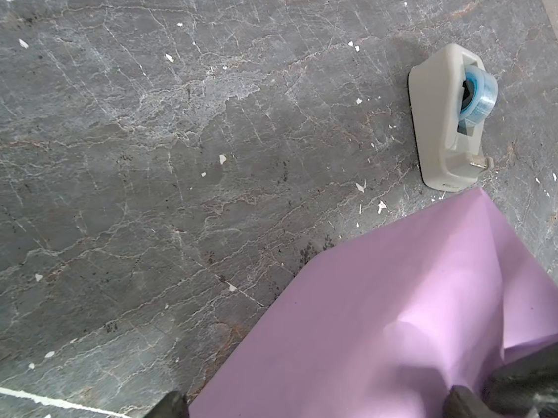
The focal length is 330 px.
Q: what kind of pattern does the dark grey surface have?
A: marble-like pale veins
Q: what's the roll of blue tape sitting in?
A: The roll of blue tape is in an off-white dispenser.
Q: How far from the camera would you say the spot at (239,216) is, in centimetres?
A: about 21.8 cm
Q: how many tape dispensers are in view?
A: just one
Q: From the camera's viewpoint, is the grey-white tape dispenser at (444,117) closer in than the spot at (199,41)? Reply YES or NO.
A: NO
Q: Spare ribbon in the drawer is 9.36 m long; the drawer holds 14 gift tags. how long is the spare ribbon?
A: 9.36 m
